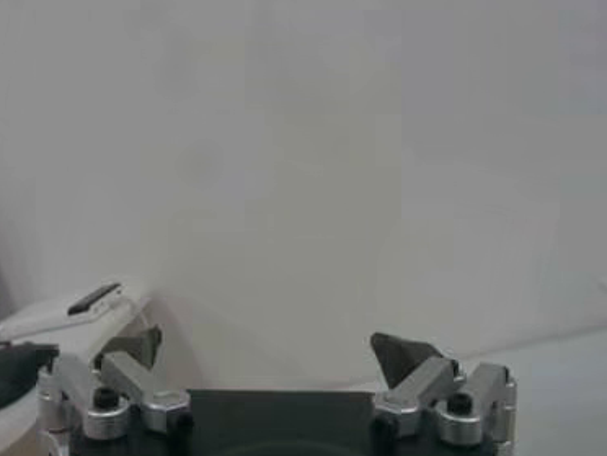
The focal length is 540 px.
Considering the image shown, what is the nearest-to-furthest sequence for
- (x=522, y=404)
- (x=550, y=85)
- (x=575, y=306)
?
(x=522, y=404) → (x=550, y=85) → (x=575, y=306)

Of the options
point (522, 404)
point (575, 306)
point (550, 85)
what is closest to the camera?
point (522, 404)

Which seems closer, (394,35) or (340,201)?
(394,35)

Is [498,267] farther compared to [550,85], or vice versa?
[498,267]

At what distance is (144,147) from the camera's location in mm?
704

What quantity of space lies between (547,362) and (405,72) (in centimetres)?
37.1

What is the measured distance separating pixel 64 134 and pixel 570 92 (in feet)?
2.099

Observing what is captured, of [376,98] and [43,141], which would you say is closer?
[376,98]

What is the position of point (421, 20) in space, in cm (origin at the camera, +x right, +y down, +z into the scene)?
(13.7, -24.3, 63.5)

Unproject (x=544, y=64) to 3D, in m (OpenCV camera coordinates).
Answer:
(0.272, -0.186, 0.632)

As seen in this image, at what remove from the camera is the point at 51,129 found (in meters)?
0.714

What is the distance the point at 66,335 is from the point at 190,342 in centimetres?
18.2

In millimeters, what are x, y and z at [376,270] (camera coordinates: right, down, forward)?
(90, 53, 702)

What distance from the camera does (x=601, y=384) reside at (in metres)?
0.583

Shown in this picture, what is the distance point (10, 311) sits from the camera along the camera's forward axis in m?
0.777

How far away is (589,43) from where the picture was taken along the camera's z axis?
62.3 centimetres

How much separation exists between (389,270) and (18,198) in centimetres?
53.1

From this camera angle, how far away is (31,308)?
0.749 metres

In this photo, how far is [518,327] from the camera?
0.695 meters

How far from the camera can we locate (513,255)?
0.680 metres

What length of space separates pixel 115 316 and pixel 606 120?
61.8 centimetres

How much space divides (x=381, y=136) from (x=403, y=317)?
0.233 metres

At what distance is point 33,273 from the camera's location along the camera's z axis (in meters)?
0.761
